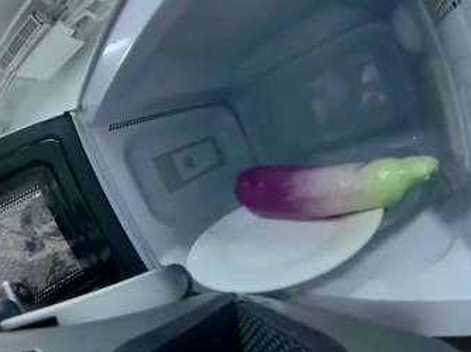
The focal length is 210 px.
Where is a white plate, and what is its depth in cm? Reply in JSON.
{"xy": [281, 247], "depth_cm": 14.7}
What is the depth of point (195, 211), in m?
0.30
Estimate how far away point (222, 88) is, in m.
0.32
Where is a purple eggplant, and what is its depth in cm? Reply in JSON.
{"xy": [333, 186], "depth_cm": 14.2}
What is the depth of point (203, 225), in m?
0.28
